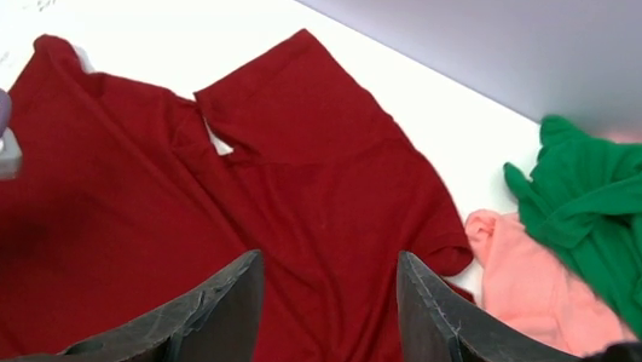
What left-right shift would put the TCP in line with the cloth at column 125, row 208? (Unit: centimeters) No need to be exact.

left by 23

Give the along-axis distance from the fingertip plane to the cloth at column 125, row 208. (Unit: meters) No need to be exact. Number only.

0.24

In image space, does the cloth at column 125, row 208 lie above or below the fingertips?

above

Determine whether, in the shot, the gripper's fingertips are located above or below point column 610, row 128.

below

